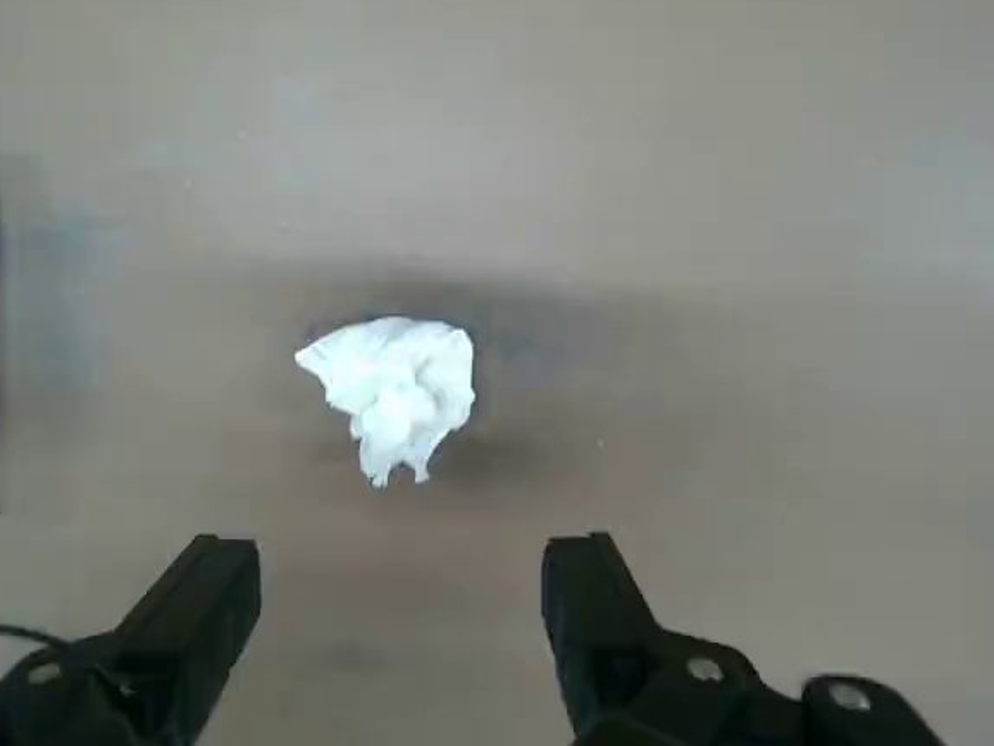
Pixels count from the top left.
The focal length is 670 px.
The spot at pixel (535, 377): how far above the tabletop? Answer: About 0.0 inches.
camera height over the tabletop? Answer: About 13.1 inches.
